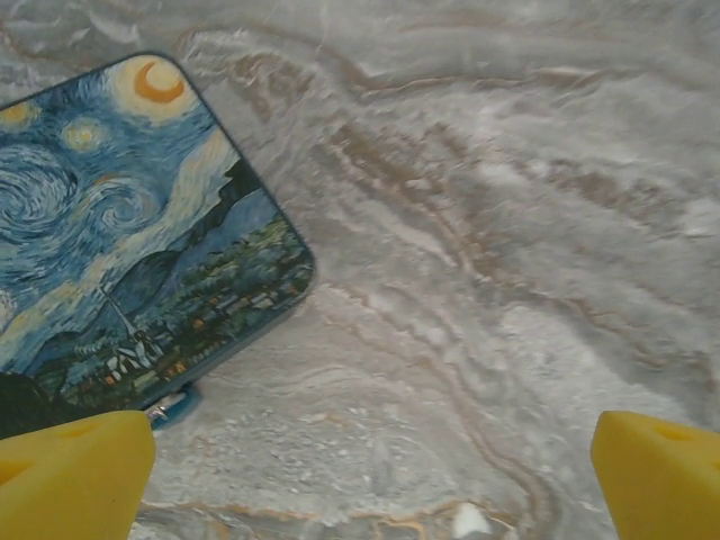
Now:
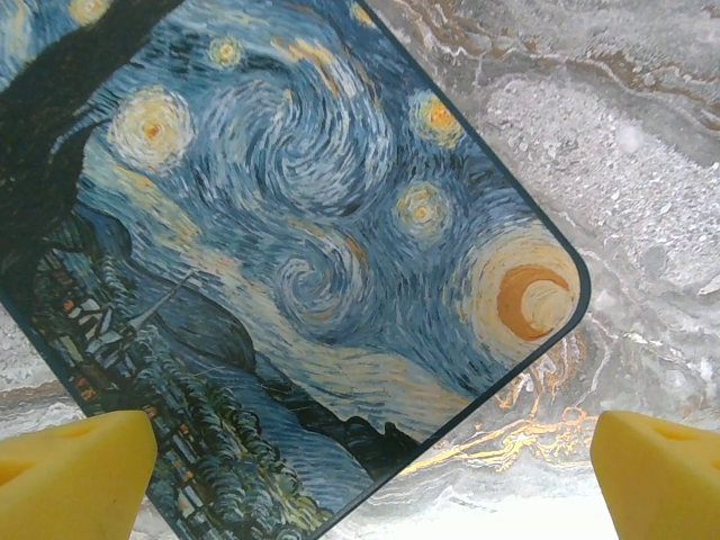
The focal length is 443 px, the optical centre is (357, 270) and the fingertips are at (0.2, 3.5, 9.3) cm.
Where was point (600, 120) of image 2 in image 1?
[569, 343]
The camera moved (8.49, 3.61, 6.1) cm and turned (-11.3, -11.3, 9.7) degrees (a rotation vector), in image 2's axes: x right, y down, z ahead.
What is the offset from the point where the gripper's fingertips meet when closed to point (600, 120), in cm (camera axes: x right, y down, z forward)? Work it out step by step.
Match in image 1: (569, 343)
Lens distortion: small
Without the rotation = (569, 343) rotated by (11.3, 11.3, -9.7) degrees = (691, 210)
Shift in x = 691 − 600 = 91 px
Pixels from centre = 691 − 357 = 334 px
Depth = (focal length × move right − pixels from centre × move ahead) ÷ shift = (443 × 8.49 − 334 × 6.1) ÷ 91 = (3761.07 − 2037.4) ÷ 91 = 1723.67 ÷ 91 = 18.9 cm
Right of the camera = (x − centre x) × depth ÷ focal length = (600 − 357) × 18.9 ÷ 443 = 10.4 cm
Down from the camera = (y − centre y) × depth ÷ focal length = (120 − 270) × 18.9 ÷ 443 = -6.4 cm
From the fingertips = (right, down, depth) − fingertips = (10.4, -6.4, 18.9) − (0.2, 3.5, 9.3) = (10.2, -9.9, 9.6) cm
Between the fingers? no
